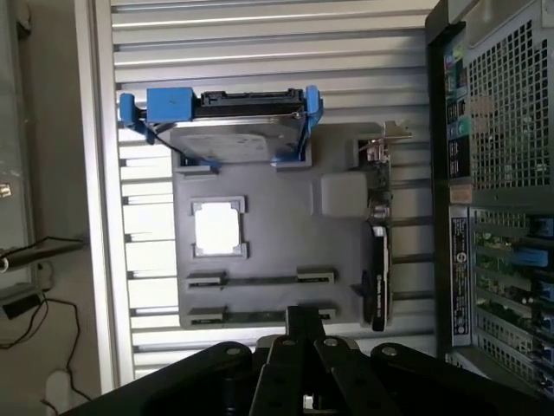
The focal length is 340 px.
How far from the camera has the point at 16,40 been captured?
3.856ft

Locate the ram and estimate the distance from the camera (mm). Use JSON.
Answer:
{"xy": [259, 315], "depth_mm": 351}

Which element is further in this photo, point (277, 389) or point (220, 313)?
point (220, 313)

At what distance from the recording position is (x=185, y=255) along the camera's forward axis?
0.352m

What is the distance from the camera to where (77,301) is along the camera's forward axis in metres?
1.250

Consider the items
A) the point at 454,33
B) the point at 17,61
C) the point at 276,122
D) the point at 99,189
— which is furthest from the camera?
the point at 17,61

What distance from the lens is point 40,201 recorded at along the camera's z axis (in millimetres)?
1201

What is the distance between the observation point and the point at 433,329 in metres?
0.362

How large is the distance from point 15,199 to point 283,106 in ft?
4.068

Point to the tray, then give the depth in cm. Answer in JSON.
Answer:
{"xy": [277, 238], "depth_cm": 35.1}

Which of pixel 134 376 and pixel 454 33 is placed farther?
pixel 134 376

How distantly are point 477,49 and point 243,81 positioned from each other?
0.714 feet

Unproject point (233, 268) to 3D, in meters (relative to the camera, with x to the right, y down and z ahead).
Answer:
(-0.044, 0.058, 0.352)

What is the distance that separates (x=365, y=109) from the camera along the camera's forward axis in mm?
358

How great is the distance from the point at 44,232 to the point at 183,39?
1.147 m

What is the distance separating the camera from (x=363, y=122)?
355mm

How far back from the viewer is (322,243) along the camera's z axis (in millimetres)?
351

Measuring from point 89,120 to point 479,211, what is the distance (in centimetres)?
40.6

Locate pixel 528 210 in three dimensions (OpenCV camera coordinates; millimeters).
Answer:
(176, -1, 235)
